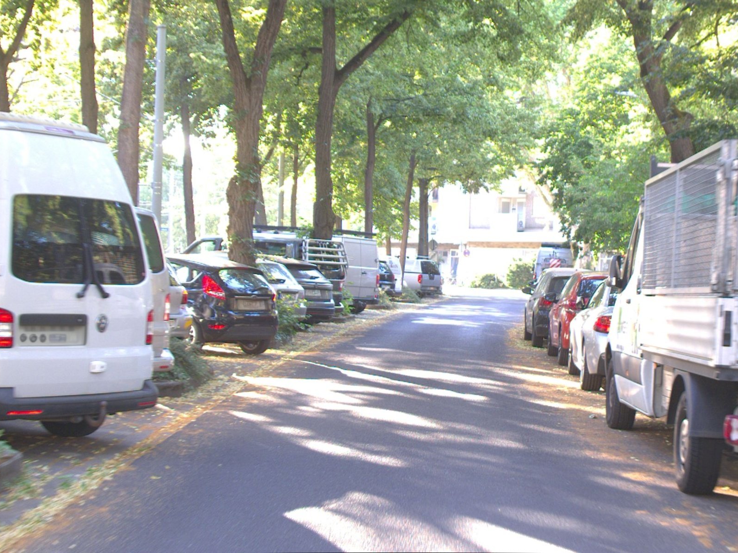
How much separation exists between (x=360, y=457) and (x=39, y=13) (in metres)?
20.7

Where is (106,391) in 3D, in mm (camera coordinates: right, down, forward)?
(-1946, 842, 11734)

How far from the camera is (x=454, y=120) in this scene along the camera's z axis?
5071 centimetres

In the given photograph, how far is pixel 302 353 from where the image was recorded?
83.1 feet

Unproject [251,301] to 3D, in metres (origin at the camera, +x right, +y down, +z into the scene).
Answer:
(-1.75, 0.36, 23.45)

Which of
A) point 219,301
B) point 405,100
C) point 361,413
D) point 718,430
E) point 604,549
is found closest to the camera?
point 604,549

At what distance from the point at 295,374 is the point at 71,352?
9.53 metres

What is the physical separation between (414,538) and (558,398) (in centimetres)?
966

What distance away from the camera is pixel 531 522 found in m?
9.29

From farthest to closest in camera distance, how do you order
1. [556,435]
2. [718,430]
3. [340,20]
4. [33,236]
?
[340,20] > [556,435] > [33,236] > [718,430]

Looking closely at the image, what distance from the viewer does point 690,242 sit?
1090 cm

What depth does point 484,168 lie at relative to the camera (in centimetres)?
7232

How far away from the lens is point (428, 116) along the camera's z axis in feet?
166

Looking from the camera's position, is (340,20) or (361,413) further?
(340,20)

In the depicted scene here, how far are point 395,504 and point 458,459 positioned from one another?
7.91 ft

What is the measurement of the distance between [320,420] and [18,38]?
19632 mm

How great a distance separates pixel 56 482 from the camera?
10324 mm

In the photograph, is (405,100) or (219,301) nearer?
(219,301)

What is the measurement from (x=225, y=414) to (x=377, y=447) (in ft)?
9.19

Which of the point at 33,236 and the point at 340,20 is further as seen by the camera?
the point at 340,20

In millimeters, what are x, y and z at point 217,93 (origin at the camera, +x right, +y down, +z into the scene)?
(-3985, -4786, 41649)

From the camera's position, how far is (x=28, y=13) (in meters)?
31.9

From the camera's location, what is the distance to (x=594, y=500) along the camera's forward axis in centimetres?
1013
